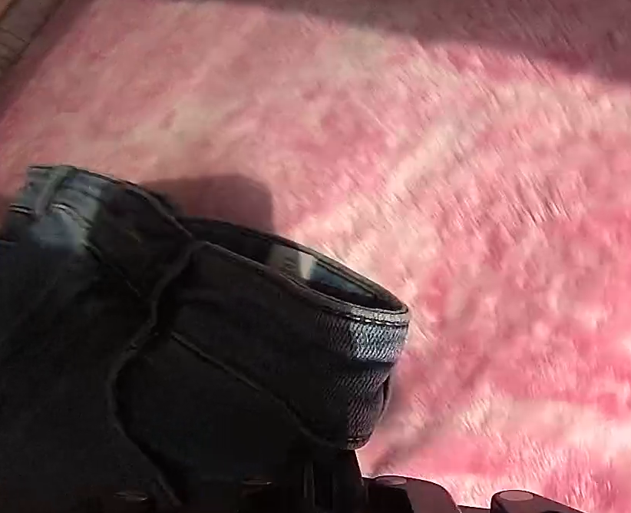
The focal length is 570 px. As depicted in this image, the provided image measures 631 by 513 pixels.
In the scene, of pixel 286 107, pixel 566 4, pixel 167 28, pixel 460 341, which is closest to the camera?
pixel 460 341

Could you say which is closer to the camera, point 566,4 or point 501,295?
point 501,295

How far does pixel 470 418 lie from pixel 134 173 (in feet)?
0.90

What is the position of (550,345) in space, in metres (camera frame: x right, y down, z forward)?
(0.077, 0.028, 0.174)

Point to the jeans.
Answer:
(199, 339)

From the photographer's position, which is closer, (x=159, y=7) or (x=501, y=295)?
(x=501, y=295)

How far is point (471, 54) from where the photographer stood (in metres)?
0.26

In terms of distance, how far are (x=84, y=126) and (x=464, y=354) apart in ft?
1.24

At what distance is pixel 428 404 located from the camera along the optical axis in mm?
187

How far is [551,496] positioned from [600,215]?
0.324 ft

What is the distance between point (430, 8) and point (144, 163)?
20.2 cm

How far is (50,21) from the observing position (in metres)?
0.64

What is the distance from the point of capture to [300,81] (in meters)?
0.32

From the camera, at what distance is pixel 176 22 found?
0.44m

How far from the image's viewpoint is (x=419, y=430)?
0.603 ft

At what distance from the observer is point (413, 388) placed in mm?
192

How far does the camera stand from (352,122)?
0.28 m

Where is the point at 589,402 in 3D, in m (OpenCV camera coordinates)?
(0.086, 0.044, 0.159)
